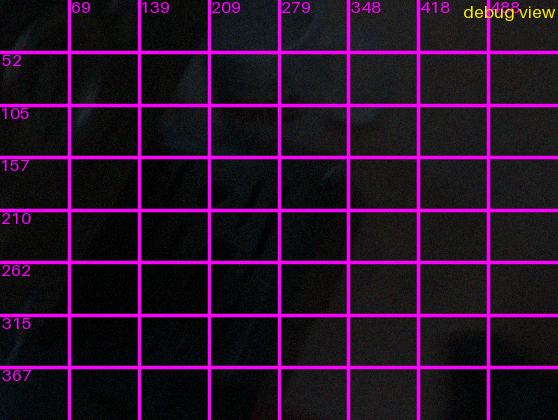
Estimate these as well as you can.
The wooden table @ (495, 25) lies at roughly 62 cm from the camera.
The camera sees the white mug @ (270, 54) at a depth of 51 cm.
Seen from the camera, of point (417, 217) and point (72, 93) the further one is point (417, 217).
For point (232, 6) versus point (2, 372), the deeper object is point (232, 6).
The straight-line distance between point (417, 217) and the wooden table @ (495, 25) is 17 cm.
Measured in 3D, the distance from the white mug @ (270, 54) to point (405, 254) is 14 cm.
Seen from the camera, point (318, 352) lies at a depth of 50 cm.
